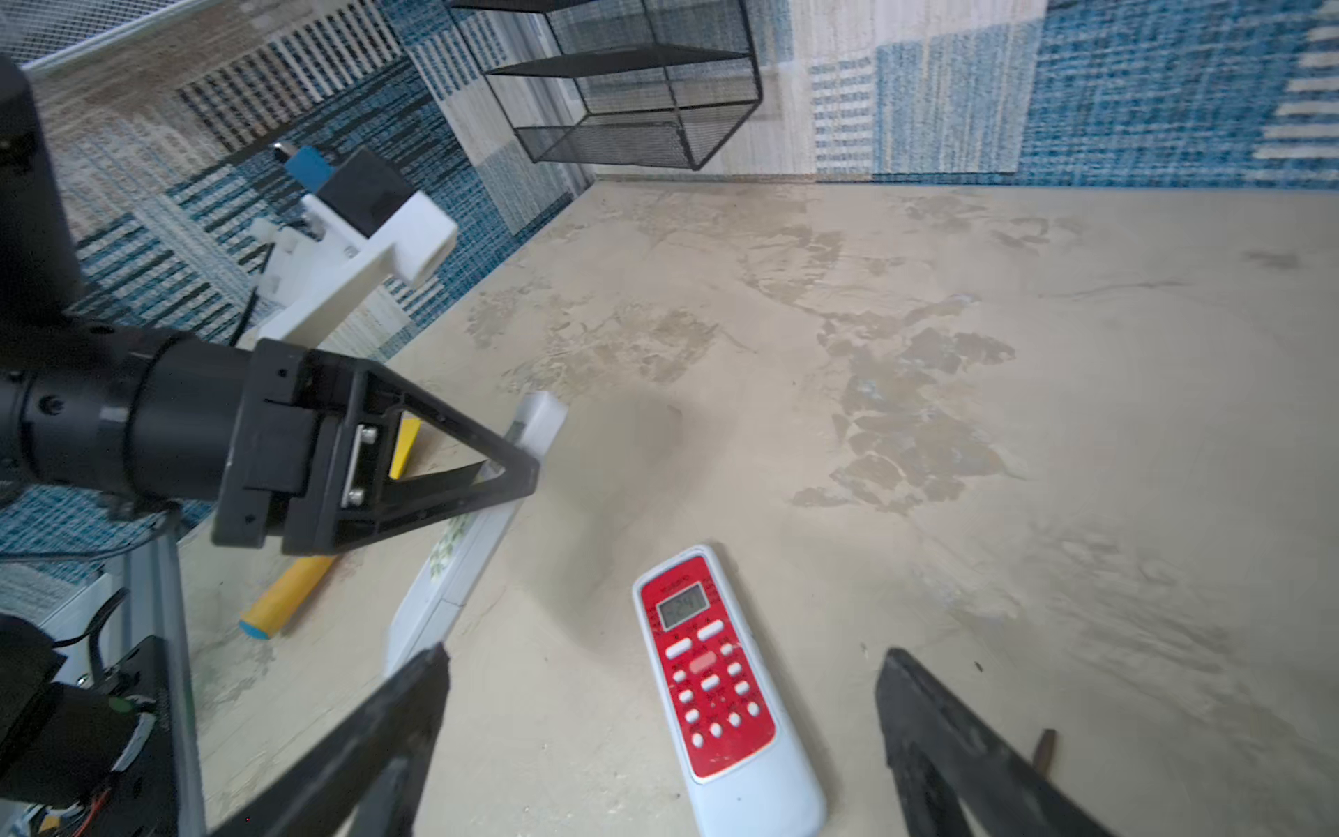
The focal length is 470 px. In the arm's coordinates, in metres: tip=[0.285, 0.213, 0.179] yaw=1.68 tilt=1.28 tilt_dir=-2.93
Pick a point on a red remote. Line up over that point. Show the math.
Red remote: at (754, 790)
Spot straight below the gripper: (779, 806)
Gap right in the image ≈ -0.009 m
Gap up in the image ≈ 0.006 m
Image right, in the arm's axes = (cos(yaw), sin(yaw)) = (cos(1.68), sin(1.68)) = (-0.109, 0.994)
Image up, in the arm's axes = (-sin(yaw), cos(yaw)) = (-0.994, -0.109)
Move = gap right × image right + gap up × image up = -0.009 × (-0.109, 0.994) + 0.006 × (-0.994, -0.109) = (-0.005, -0.010) m
Target = tip + move = (0.285, 0.213) + (-0.005, -0.010) = (0.280, 0.203) m
Length of the move = √((-0.005)² + (-0.010)²) = 0.011 m
Lined up before moving (within 0.02 m)? 0.011 < 0.02, so yes
